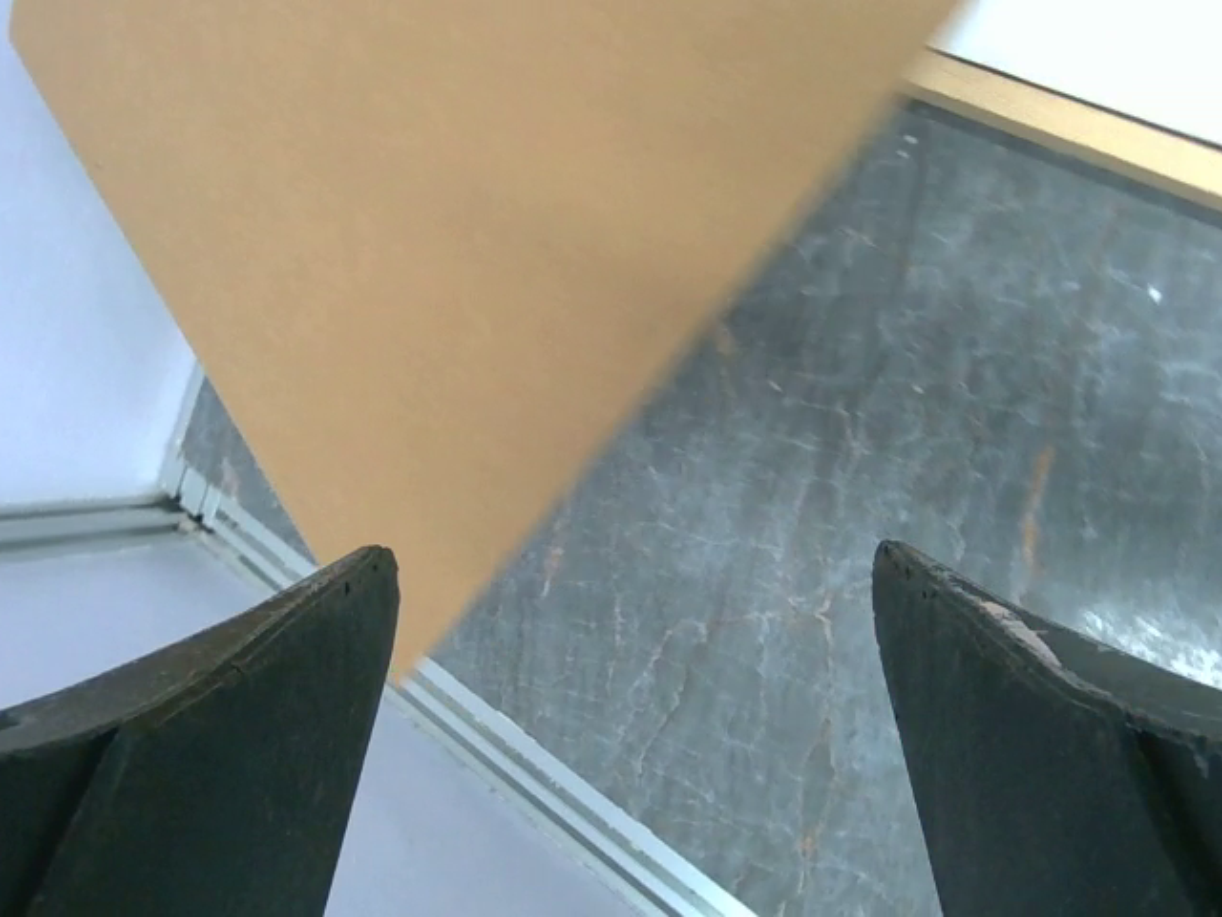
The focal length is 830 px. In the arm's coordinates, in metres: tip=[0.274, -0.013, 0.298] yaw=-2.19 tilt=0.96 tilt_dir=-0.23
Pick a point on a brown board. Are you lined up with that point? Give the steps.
Brown board: at (457, 195)
Going straight down, the gripper lands at: (915, 485)
Offset right in the image: about -0.099 m
Offset up in the image: about 0.099 m
Image right, in the arm's axes = (cos(yaw), sin(yaw)) = (cos(-2.19), sin(-2.19)) = (-0.580, -0.814)
Image up, in the arm's axes = (-sin(yaw), cos(yaw)) = (0.814, -0.580)
Move = offset right * image right + offset up * image up = -0.099 * (-0.580, -0.814) + 0.099 * (0.814, -0.580) = (0.138, 0.023) m
Goal = tip + move = (0.274, -0.013) + (0.138, 0.023) = (0.412, 0.010) m
Distance to move = sqrt(0.138^2 + 0.023^2) = 0.140 m
Lined up (within 0.02 m)? 0.140 >= 0.02, so no
